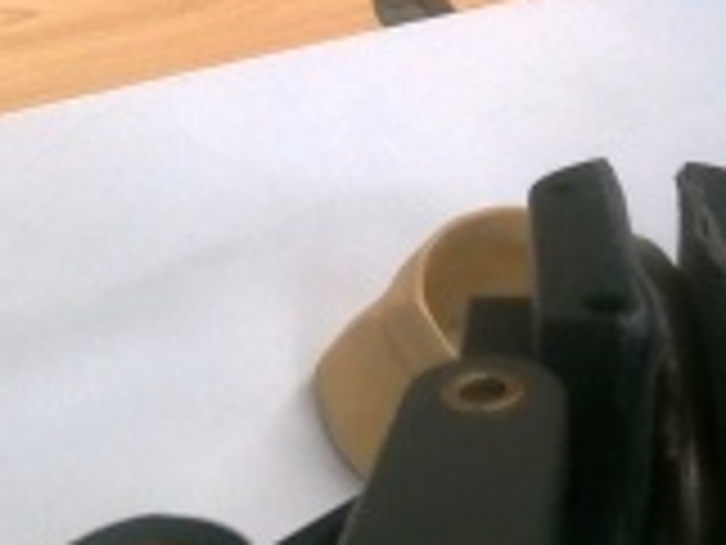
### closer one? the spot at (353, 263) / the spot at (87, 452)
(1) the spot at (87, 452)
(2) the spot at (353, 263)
(1) the spot at (87, 452)

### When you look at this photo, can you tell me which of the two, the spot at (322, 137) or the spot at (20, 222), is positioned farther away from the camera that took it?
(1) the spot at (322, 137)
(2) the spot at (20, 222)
(1) the spot at (322, 137)

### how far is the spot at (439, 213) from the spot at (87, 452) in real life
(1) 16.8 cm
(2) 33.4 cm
(1) 16.8 cm

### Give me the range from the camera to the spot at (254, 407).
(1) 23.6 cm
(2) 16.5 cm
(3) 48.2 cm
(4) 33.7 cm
(4) 33.7 cm

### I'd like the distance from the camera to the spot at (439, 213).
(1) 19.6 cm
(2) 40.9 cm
(2) 40.9 cm

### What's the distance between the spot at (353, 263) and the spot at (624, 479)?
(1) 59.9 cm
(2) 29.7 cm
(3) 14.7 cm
(2) 29.7 cm

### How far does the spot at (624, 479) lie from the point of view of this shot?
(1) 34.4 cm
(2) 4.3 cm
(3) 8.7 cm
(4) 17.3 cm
(3) 8.7 cm

